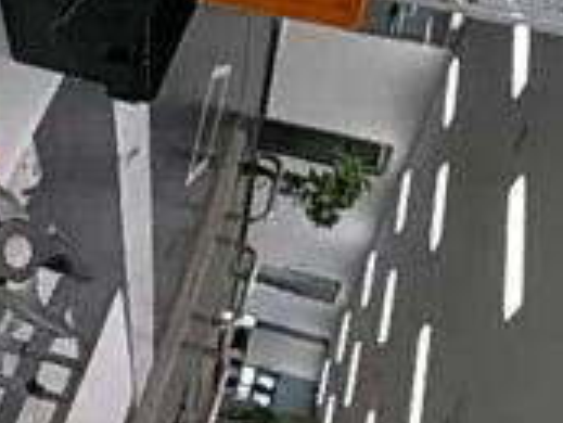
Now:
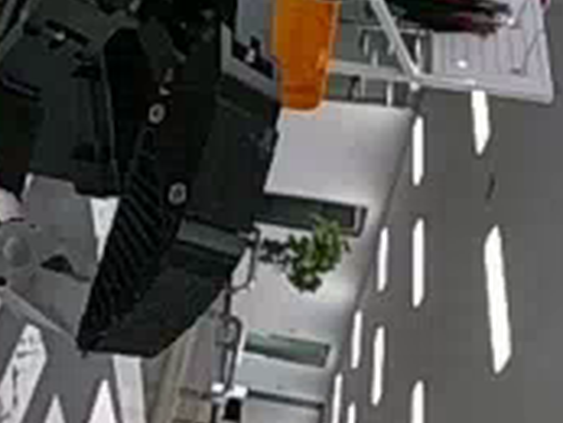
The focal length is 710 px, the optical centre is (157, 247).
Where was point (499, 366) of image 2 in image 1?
[508, 315]
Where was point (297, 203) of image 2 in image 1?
[322, 137]
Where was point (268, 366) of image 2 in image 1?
[279, 298]
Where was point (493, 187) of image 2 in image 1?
[524, 136]
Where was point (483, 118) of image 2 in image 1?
[523, 60]
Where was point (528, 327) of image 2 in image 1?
[543, 278]
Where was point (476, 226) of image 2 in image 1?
[503, 174]
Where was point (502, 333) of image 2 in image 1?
[516, 283]
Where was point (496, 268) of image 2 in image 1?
[517, 218]
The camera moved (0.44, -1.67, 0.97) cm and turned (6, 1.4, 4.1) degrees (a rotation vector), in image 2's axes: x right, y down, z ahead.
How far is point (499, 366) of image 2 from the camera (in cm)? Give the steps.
In image 1: (508, 315)
Lens distortion: small
Corrected for the turn = (508, 315) rotated by (-6, -1.4, -4.1) degrees = (498, 365)
Parallax in x = 498 - 499 = -1 px, too small to triangulate
Estimated depth ~ 524.1 cm
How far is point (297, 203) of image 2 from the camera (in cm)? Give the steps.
In image 1: (322, 137)
Lens distortion: small
Corrected for the turn = (322, 137) rotated by (-6, -1.4, -4.1) degrees = (297, 202)
Parallax in y = 202 - 203 = -1 px, too small to triangulate
Estimated depth ~ 921.9 cm
